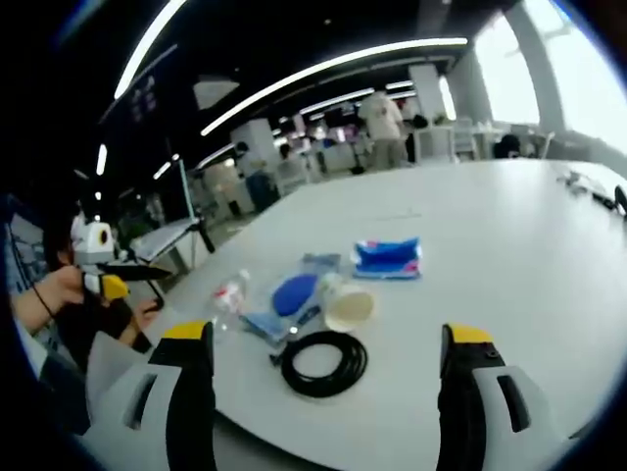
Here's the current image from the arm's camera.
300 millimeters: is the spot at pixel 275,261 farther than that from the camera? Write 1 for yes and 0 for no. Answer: 1
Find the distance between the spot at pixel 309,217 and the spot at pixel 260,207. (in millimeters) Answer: Roughly 3238 millimeters in a straight line.
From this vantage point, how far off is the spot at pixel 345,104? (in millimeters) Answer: About 3018 millimeters.
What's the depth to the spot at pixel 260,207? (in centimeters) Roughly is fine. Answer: Somewhere near 376 centimeters.
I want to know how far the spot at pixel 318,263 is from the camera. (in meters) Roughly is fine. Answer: The camera is 0.44 meters from the spot at pixel 318,263.
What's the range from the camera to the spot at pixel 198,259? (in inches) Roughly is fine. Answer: The camera is 74 inches from the spot at pixel 198,259.
